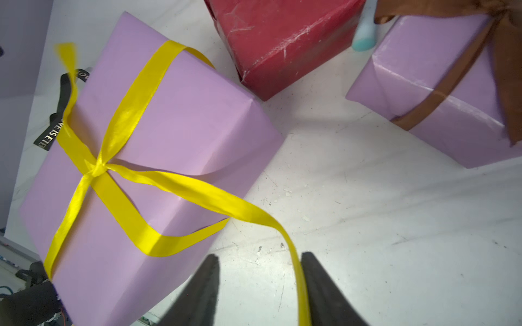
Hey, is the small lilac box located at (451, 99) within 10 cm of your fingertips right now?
No.
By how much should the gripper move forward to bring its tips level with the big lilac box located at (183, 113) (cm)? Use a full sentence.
To be level with the big lilac box located at (183, 113), the gripper must still advance 8.0 cm.
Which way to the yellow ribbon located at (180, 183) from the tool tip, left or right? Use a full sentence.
In the photo, the yellow ribbon located at (180, 183) is found to the left of the gripper.
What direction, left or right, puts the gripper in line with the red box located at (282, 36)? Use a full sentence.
The red box located at (282, 36) lies to the gripper's right.
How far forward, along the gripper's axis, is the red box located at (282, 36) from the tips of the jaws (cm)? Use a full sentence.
Only counting the approach direction, the red box located at (282, 36) is forward of the fingertip plane by 15.9 cm.
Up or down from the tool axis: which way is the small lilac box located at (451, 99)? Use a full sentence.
In the gripper's frame, the vertical direction toward the small lilac box located at (451, 99) is up.
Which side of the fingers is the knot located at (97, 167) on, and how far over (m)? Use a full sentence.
The off-center distance of the knot located at (97, 167) from the gripper centerline is 0.138 m left.
